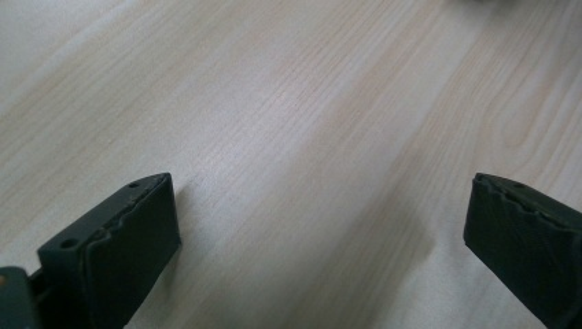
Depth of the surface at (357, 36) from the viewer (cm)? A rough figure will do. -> 13 cm
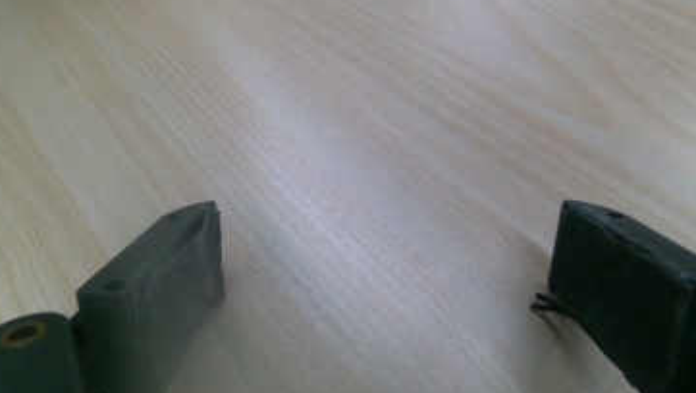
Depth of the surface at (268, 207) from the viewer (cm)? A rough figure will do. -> 11 cm
